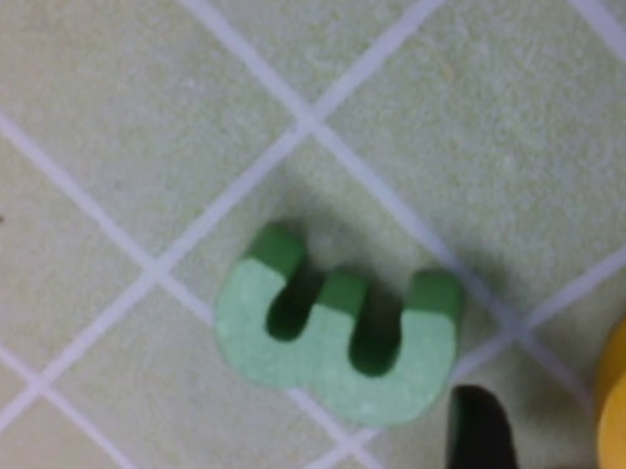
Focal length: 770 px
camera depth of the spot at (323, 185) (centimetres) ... 12
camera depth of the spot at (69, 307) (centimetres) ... 14
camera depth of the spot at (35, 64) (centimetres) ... 12
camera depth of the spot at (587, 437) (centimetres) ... 13
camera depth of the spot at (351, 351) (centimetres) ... 12
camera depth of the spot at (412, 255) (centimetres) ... 12
